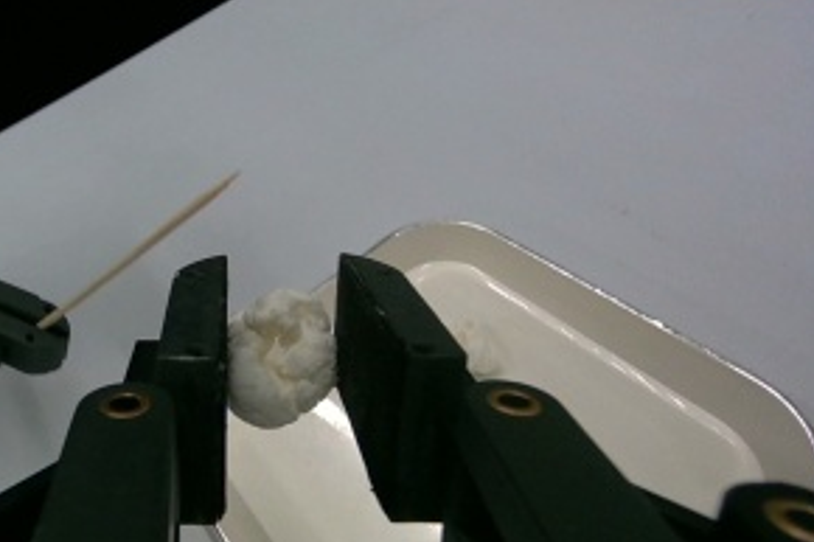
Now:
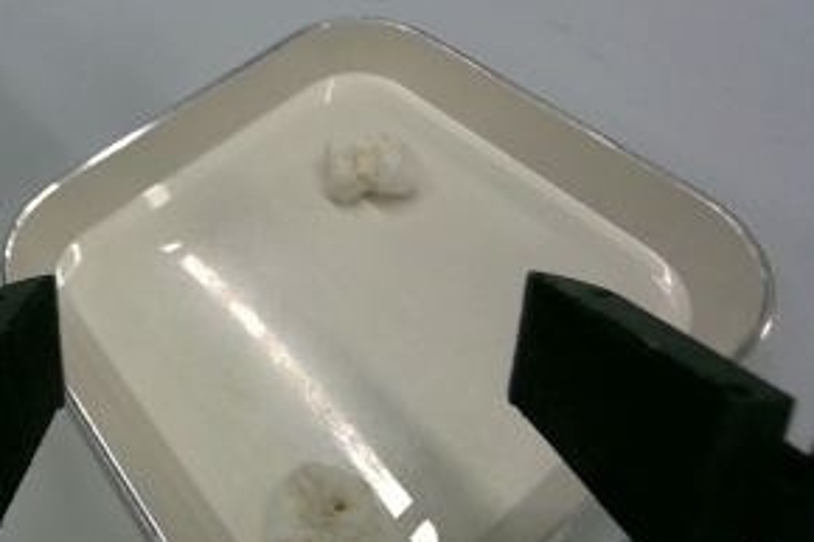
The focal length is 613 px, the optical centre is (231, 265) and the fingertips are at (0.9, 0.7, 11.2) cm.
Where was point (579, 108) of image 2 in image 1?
[642, 288]
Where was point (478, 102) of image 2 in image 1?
[548, 289]
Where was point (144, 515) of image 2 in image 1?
out of view
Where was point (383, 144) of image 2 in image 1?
[467, 331]
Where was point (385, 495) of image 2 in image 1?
out of view
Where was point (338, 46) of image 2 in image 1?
[427, 241]
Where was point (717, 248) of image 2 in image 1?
[779, 425]
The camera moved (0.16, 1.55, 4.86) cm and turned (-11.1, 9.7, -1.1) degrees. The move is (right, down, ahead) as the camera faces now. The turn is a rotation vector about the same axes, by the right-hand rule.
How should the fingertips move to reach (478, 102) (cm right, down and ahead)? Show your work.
Same point in image 1: (548, 289)
Lens distortion: small
Without the rotation = (548, 289) rotated by (11.1, -9.7, 1.1) degrees = (429, 176)
Parallax in y = 176 − 102 = 74 px
Pixels from centre = 176 − 265 = -89 px
Depth = (focal length × move down − pixels from centre × move ahead) / parallax = (613 × 1.55 − (-89) × 4.86) / 74 = (950.15 − (-432.54)) / 74 = 1382.69 / 74 = 18.7 cm
Right of the camera = (x − centre x) × depth / focal length = (478 − 231) × 18.7 / 613 = 7.5 cm
Down from the camera = (y − centre y) × depth / focal length = (102 − 265) × 18.7 / 613 = -5.0 cm
From the fingertips = (right, down, depth) − fingertips = (7.5, -5.0, 18.7) − (0.9, 0.7, 11.2) = (6.6, -5.7, 7.5) cm
Would closing now pinch that exact spot? no
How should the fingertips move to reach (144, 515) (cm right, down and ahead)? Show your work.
Same point in image 1: out of view, so can't triangulate
Depth by eye ≈ 12.6 cm
Right of the camera = (x − centre x) × depth / focal length = (144 − 231) × 12.6 / 613 = -1.8 cm
Down from the camera = (y − centre y) × depth / focal length = (515 − 265) × 12.6 / 613 = 5.1 cm
From the fingertips = (right, down, depth) − fingertips = (-1.8, 5.1, 12.6) − (0.9, 0.7, 11.2) = (-2.7, 4.4, 1.4) cm
Would closing now pinch that exact spot? no
